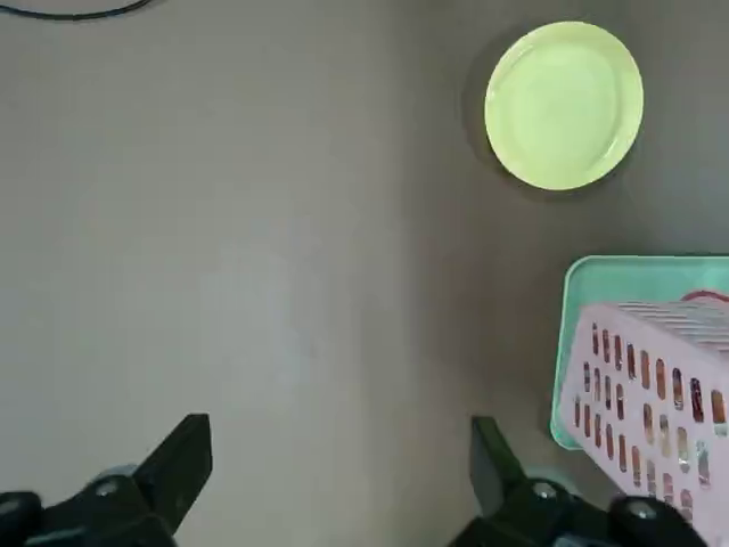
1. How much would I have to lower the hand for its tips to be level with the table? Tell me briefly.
The tips are 409 mm up.
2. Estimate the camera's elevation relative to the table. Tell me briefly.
The camera is at 553 mm.
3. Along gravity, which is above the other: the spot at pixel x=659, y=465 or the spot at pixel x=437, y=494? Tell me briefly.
It's the spot at pixel x=659, y=465.
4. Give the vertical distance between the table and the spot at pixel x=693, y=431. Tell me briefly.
It's 267 mm up.
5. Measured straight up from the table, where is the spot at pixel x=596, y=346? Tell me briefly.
Its height is 115 mm.
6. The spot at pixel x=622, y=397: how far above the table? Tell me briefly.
It's 172 mm up.
